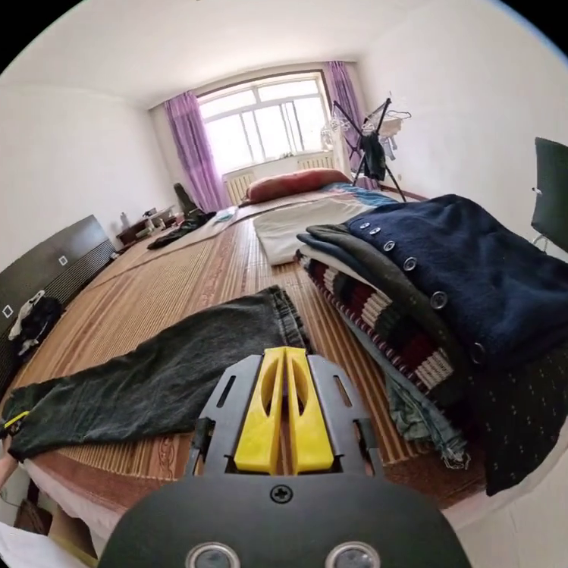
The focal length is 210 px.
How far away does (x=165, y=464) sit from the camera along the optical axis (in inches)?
6.42

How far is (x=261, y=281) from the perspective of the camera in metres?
0.468

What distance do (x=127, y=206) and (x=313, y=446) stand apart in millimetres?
3379

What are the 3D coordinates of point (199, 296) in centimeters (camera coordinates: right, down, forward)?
(-20.5, 2.6, 49.8)

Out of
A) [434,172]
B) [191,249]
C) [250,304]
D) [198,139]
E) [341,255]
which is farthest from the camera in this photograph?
[198,139]

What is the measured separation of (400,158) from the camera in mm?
2630

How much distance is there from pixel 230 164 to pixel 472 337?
4.517 m

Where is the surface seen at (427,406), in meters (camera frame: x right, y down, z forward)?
(0.131, 0.104, 0.144)

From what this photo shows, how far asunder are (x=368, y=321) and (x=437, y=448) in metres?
0.149

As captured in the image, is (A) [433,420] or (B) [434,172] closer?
(A) [433,420]

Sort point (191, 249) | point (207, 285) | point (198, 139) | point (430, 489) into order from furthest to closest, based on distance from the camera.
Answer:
point (198, 139) > point (191, 249) > point (207, 285) > point (430, 489)

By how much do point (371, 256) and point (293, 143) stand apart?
4363 mm

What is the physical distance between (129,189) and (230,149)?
2020mm

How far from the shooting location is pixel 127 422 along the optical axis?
234 millimetres

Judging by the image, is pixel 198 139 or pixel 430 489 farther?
pixel 198 139

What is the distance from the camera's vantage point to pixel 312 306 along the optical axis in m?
0.353

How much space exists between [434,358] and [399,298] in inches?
2.40

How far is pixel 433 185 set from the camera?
220.6 cm

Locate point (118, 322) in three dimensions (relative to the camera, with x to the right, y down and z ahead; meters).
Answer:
(-0.522, 0.098, 0.548)

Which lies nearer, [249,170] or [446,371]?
[446,371]

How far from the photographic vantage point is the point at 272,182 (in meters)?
1.338

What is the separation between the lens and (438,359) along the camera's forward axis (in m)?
0.144

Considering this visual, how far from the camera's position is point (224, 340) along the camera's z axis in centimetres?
31.5
